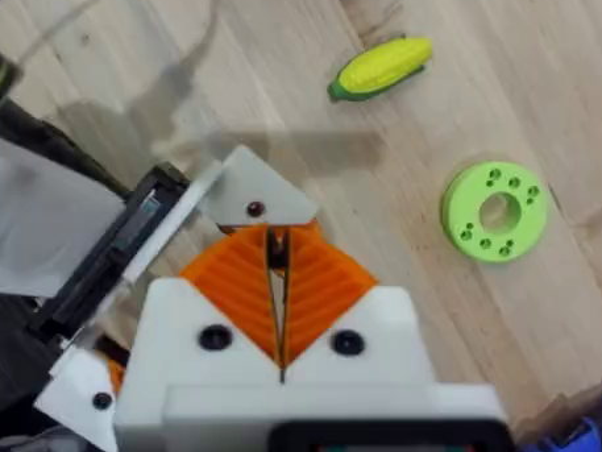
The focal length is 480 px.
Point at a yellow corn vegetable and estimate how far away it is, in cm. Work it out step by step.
Location: (382, 67)
Opposite edges: (329, 93), (431, 43)
Size in the image = √((431 - 329)² + (93 - 43)²) = 114 px
Real size ≈ 9.1 cm
Depth = focal length × real size / size in the image = 480 × 9.1 / 114 = 38.3 cm
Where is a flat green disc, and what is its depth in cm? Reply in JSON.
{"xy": [494, 210], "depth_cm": 43.3}
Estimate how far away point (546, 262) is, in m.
0.445
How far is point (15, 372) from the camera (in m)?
1.311
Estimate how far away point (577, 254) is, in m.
0.446
